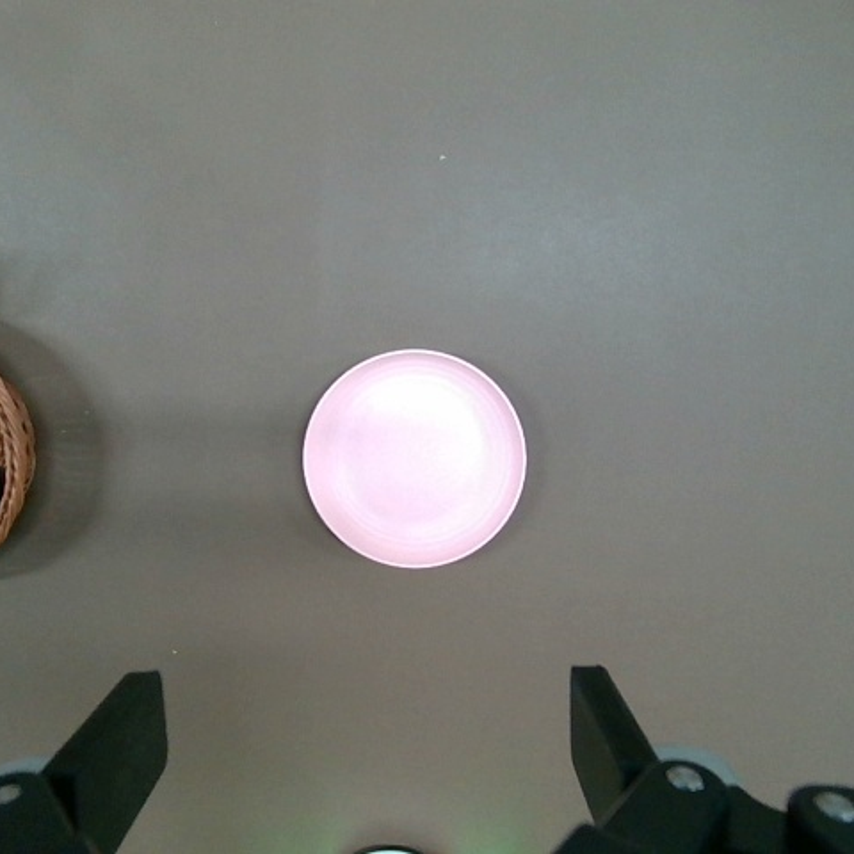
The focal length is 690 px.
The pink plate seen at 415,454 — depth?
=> 24.6 in.
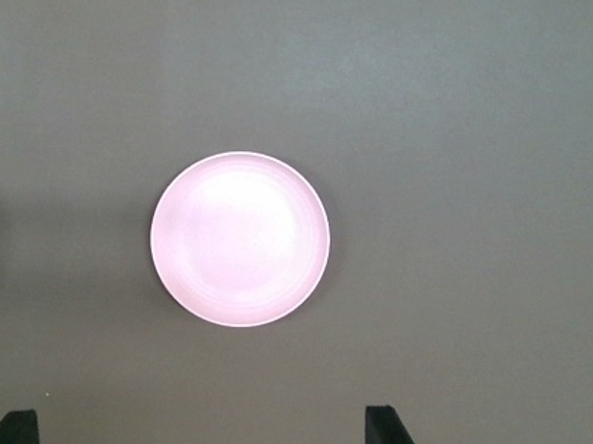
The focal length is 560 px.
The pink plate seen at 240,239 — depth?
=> 24.7 in.
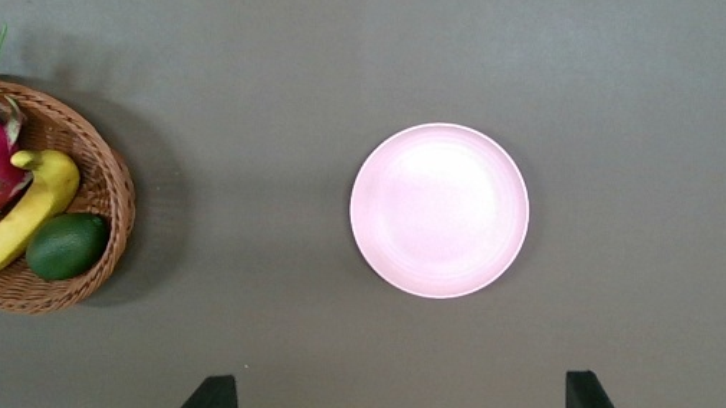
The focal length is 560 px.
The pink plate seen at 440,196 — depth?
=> 24.8 in.
